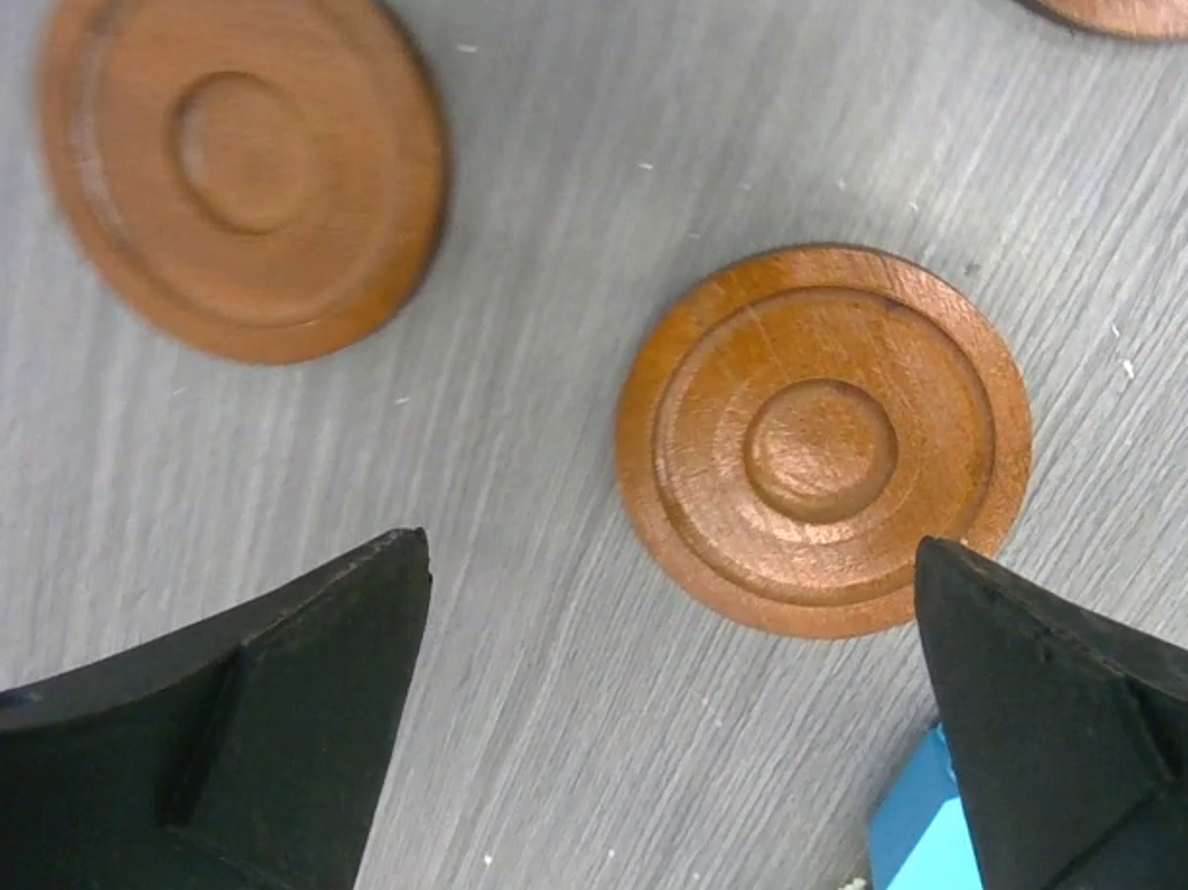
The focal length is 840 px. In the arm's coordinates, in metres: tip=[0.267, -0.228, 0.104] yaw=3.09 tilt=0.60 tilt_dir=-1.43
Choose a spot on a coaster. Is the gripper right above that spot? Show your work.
Coaster: pixel (823, 421)
Going straight down, the gripper lands at: (712, 432)
Gap right in the picture ≈ 0.030 m
Gap up in the picture ≈ 0.004 m
Picture right, in the arm's axes = (cos(yaw), sin(yaw)) = (cos(3.09), sin(3.09)) = (-0.999, 0.052)
Picture up, in the arm's axes = (-sin(yaw), cos(yaw)) = (-0.052, -0.999)
Move = gap right × picture right + gap up × picture up = 0.030 × (-0.999, 0.052) + 0.004 × (-0.052, -0.999) = (-0.030, -0.002) m
Target = tip + move = (0.267, -0.228) + (-0.030, -0.002) = (0.237, -0.230) m
Distance to move = √((-0.030)² + (-0.002)²) = 0.030 m
Lined up (within 0.02 m)? 0.030 ≥ 0.02, so no
